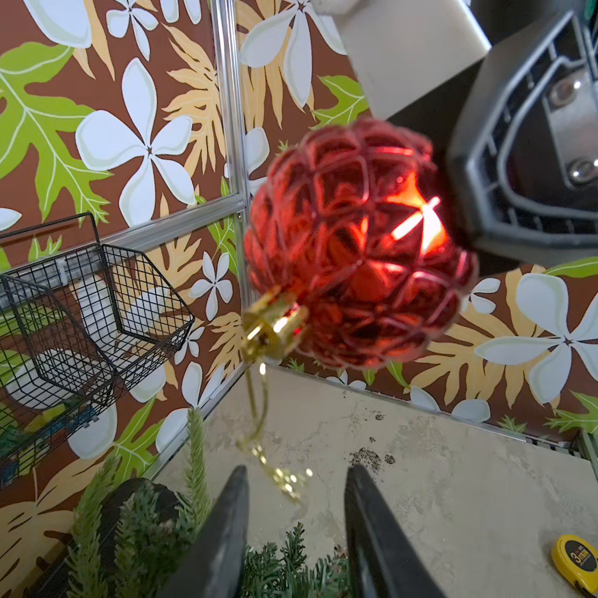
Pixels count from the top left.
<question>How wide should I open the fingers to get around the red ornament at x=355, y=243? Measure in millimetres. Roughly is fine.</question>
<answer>roughly 41 millimetres</answer>
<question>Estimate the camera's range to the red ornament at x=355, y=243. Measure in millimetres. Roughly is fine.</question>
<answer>roughly 61 millimetres</answer>
